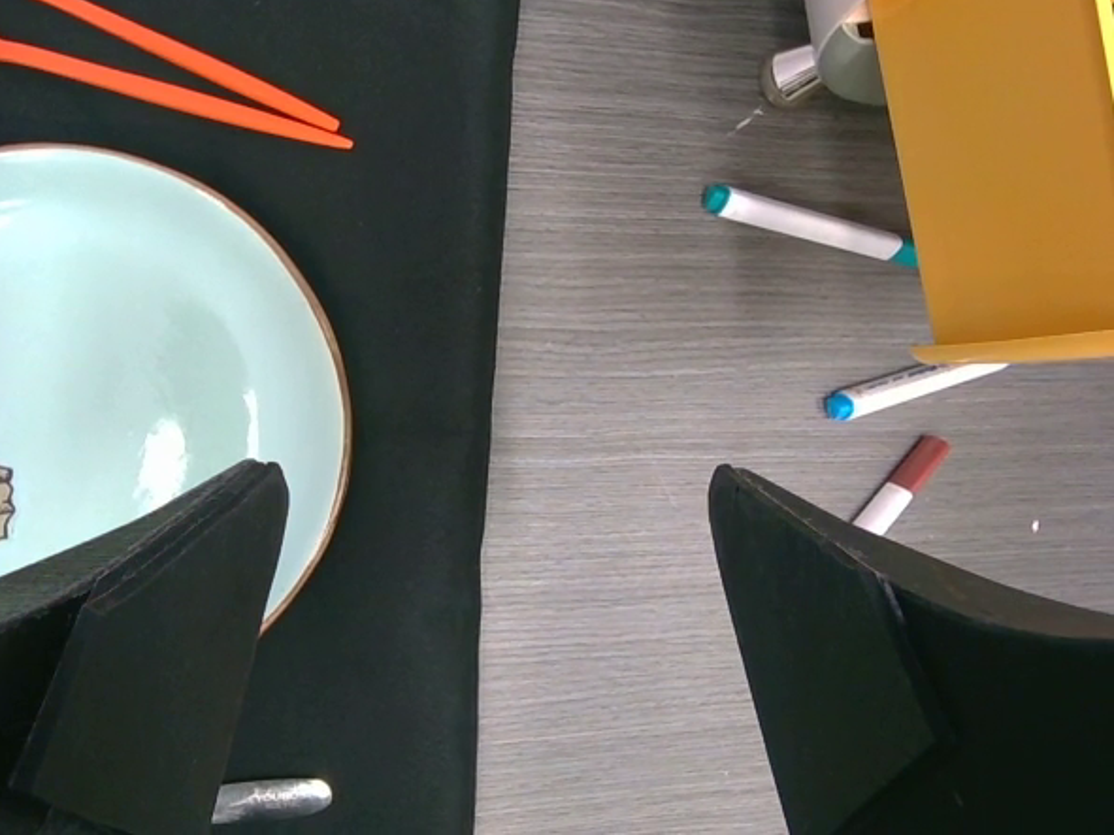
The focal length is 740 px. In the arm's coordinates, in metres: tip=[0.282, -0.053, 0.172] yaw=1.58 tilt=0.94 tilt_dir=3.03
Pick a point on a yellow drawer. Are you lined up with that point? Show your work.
Yellow drawer: pixel (1020, 136)
Spot straight below the gripper: (435, 450)
Gap right in the picture ≈ 0.138 m
Gap up in the picture ≈ 0.085 m
Picture right, in the arm's axes = (cos(yaw), sin(yaw)) = (cos(1.58), sin(1.58)) = (-0.009, 1.000)
Picture up, in the arm's axes = (-sin(yaw), cos(yaw)) = (-1.000, -0.009)
Move = gap right * picture right + gap up * picture up = 0.138 * (-0.009, 1.000) + 0.085 * (-1.000, -0.009) = (-0.086, 0.137) m
New position = tip + move = (0.282, -0.053) + (-0.086, 0.137) = (0.196, 0.084) m
Length of the move = sqrt((-0.086)^2 + 0.137^2) = 0.162 m
Lined up (within 0.02 m)? 0.162 >= 0.02, so no
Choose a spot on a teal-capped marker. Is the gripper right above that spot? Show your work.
Teal-capped marker: pixel (803, 223)
Spot straight below the gripper: (435, 450)
Gap right in the picture ≈ 0.160 m
Gap up in the picture ≈ 0.100 m
Picture right, in the arm's axes = (cos(yaw), sin(yaw)) = (cos(1.58), sin(1.58)) = (-0.009, 1.000)
Picture up, in the arm's axes = (-sin(yaw), cos(yaw)) = (-1.000, -0.009)
Move = gap right * picture right + gap up * picture up = 0.160 * (-0.009, 1.000) + 0.100 * (-1.000, -0.009) = (-0.101, 0.159) m
New position = tip + move = (0.282, -0.053) + (-0.101, 0.159) = (0.181, 0.106) m
Length of the move = sqrt((-0.101)^2 + 0.159^2) = 0.188 m
Lined up (within 0.02 m)? 0.188 >= 0.02, so no
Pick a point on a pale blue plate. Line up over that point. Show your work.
Pale blue plate: pixel (115, 345)
Spot straight below the gripper: (435, 450)
Gap right in the picture ≈ -0.119 m
Gap up in the picture ≈ 0.039 m
Picture right, in the arm's axes = (cos(yaw), sin(yaw)) = (cos(1.58), sin(1.58)) = (-0.009, 1.000)
Picture up, in the arm's axes = (-sin(yaw), cos(yaw)) = (-1.000, -0.009)
Move = gap right * picture right + gap up * picture up = -0.119 * (-0.009, 1.000) + 0.039 * (-1.000, -0.009) = (-0.038, -0.119) m
New position = tip + move = (0.282, -0.053) + (-0.038, -0.119) = (0.244, -0.172) m
Length of the move = sqrt((-0.038)^2 + (-0.119)^2) = 0.125 m
Lined up before the move (within 0.02 m)? 0.125 >= 0.02, so no
